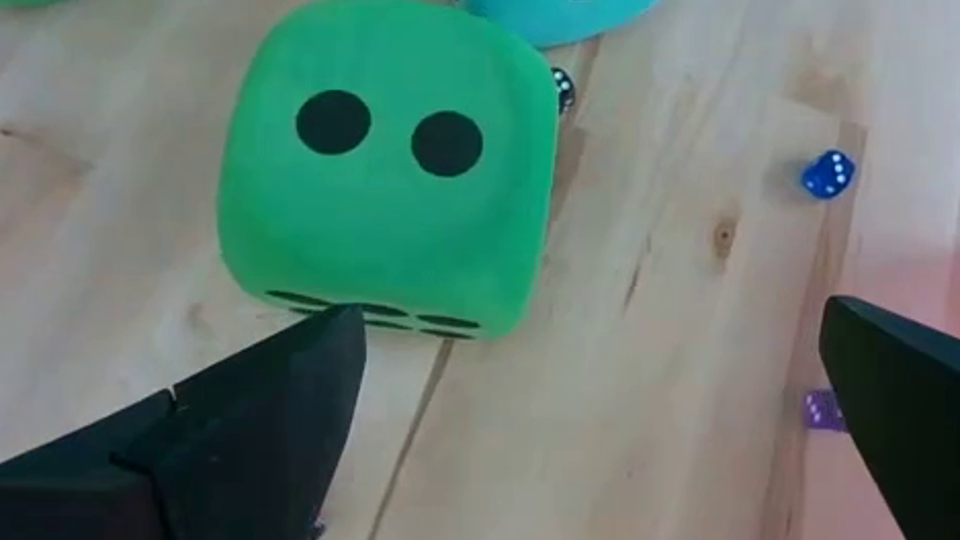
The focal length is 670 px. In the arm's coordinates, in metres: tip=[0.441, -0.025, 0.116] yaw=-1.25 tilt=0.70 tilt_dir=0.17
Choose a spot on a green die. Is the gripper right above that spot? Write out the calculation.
Green die: pixel (383, 185)
Spot straight below the gripper: (535, 400)
Offset right in the picture ≈ -0.045 m
Offset up in the picture ≈ 0.041 m
Picture right, in the arm's axes = (cos(yaw), sin(yaw)) = (cos(-1.25), sin(-1.25)) = (0.315, -0.949)
Picture up, in the arm's axes = (-sin(yaw), cos(yaw)) = (0.949, 0.315)
Move = offset right · picture right + offset up · picture up = -0.045 · (0.315, -0.949) + 0.041 · (0.949, 0.315) = (0.025, 0.056) m
Goal = tip + move = (0.441, -0.025) + (0.025, 0.056) = (0.466, 0.031) m
Length of the move = √(0.025² + 0.056²) = 0.061 m
Lined up (within 0.02 m)? 0.061 ≥ 0.02, so no
